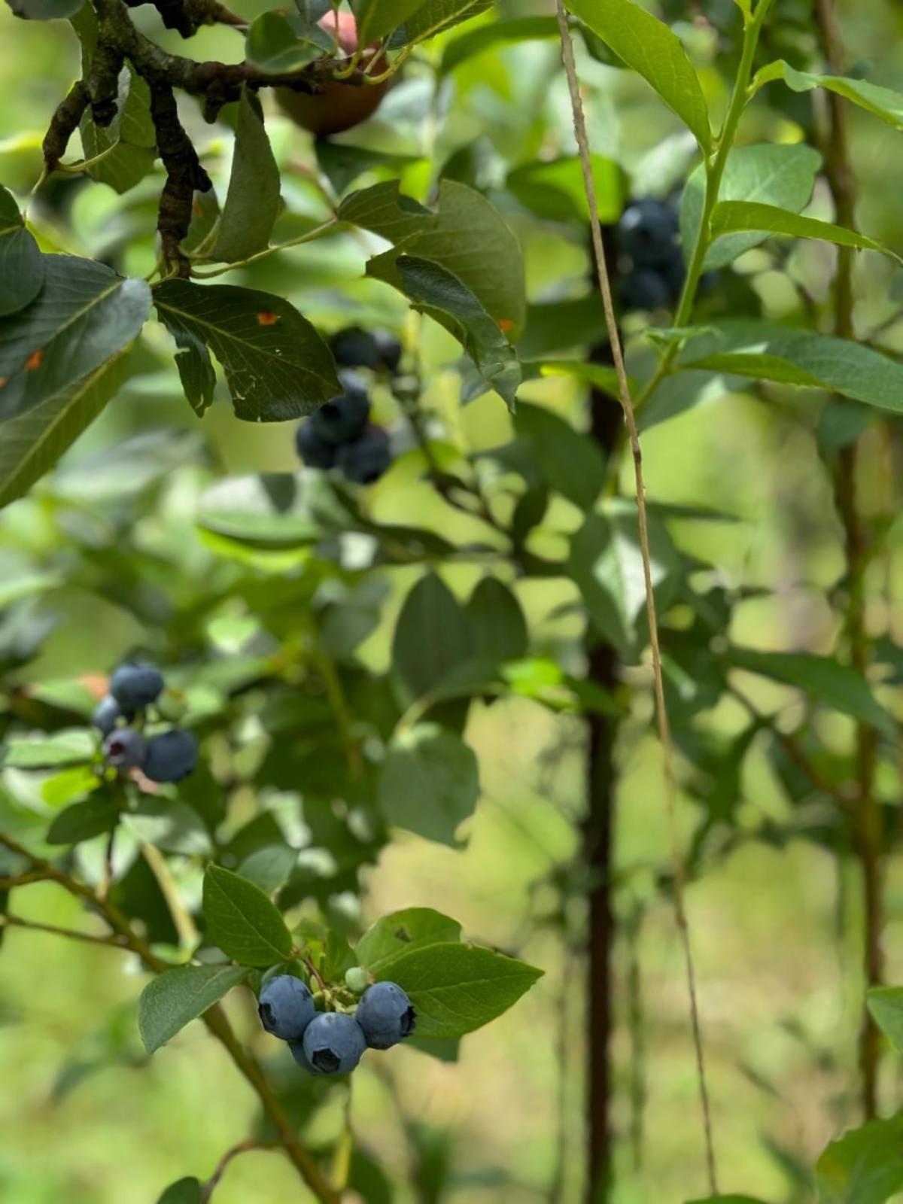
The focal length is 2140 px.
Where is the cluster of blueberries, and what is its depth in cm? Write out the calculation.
Pixel: (334, 1026)
Opposite edges: (260, 1020), (413, 1029)
Apparent size = √((413 - 260)² + (1029 - 1020)²) = 153 px
True size ≈ 3.8 cm
Depth = focal length · true size / apparent size = 2140 · 3.8 / 153 = 53.2 cm
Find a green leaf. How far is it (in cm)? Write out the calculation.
Pixel: (246, 349)
Opposite edges: (154, 296), (335, 395)
Apparent size = √((335 - 154)² + (395 - 296)²) = 206 px
True size ≈ 5.2 cm
Depth = focal length · true size / apparent size = 2140 · 5.2 / 206 = 54.0 cm
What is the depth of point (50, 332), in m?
0.491
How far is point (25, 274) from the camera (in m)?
0.499
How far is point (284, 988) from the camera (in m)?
0.536
